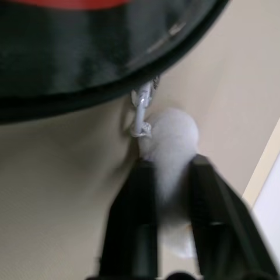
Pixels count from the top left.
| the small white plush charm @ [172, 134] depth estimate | 9 cm. |
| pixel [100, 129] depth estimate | 10 cm. |
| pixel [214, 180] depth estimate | 7 cm. |
